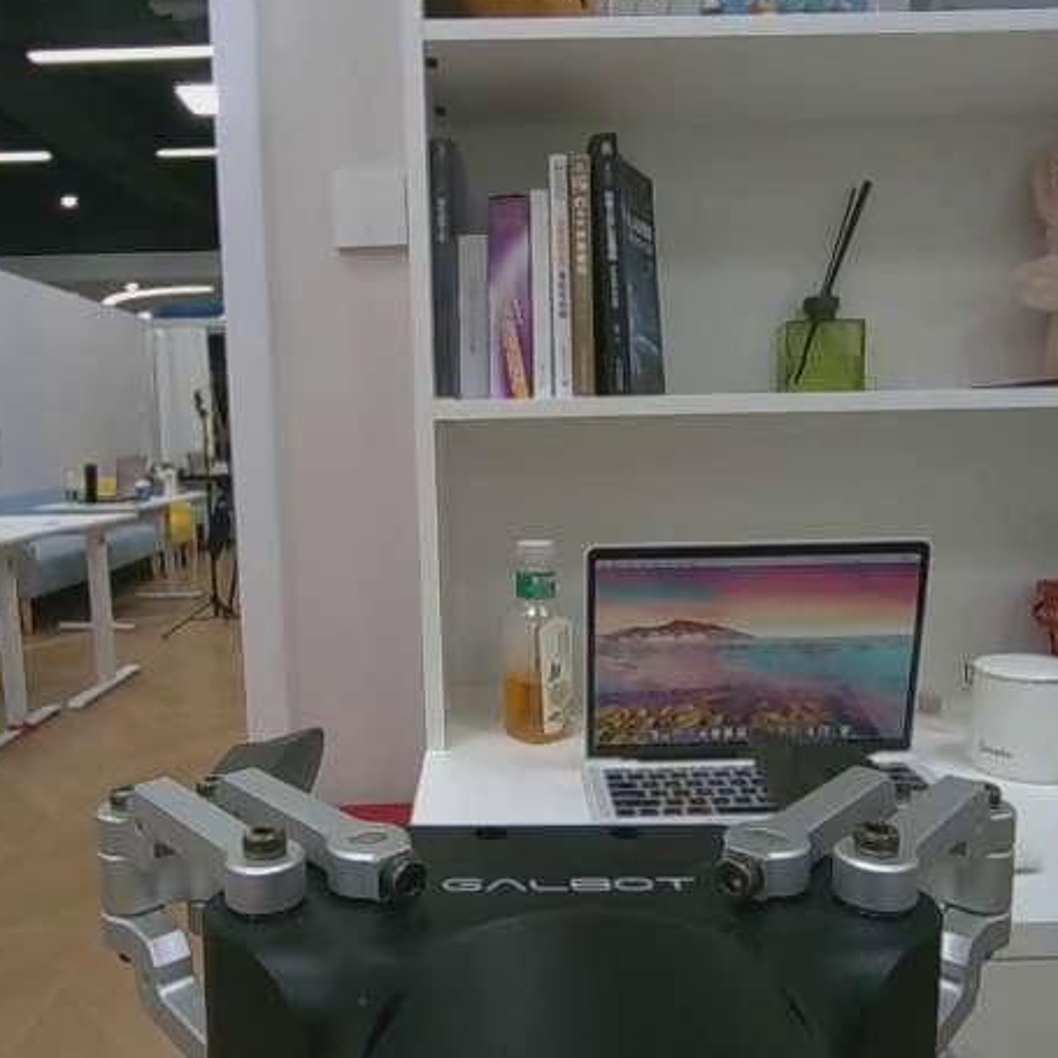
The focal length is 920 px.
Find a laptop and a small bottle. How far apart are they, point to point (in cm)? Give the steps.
Laptop: pixel (752, 680), depth ≈ 82.4 cm
Small bottle: pixel (538, 656), depth ≈ 91.2 cm
Gap across the image ≈ 18.9 cm
Depth gap = 91.2 − 82.4 = 8.8 cm
Distance = √(gap across the image² + depth gap²) = √(18.9² + 8.8²) = 20.8 cm
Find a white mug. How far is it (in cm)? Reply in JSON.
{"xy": [1028, 715], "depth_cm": 78.8}
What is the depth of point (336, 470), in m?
1.129
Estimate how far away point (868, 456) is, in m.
1.117
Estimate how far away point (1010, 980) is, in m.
0.579
